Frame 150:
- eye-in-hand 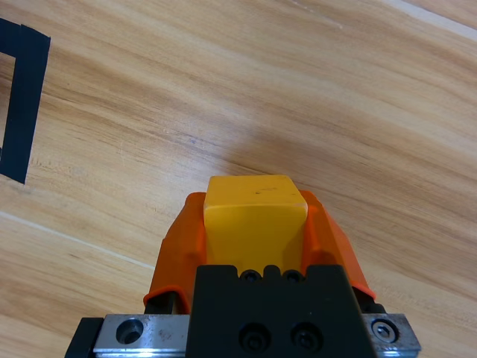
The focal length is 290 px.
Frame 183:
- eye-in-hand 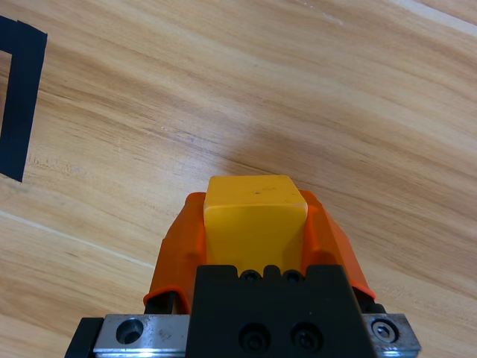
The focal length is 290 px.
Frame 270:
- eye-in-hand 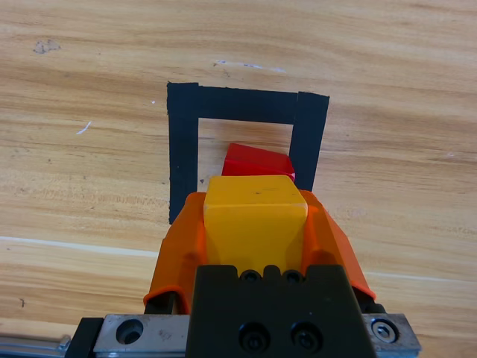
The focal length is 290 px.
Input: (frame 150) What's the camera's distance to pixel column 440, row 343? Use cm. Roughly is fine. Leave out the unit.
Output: 22
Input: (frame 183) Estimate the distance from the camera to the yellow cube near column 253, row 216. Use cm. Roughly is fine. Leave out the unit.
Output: 12
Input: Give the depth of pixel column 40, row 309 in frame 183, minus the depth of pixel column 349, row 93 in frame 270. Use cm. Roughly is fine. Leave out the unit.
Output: 5
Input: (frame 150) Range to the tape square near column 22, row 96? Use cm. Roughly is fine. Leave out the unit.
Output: 19
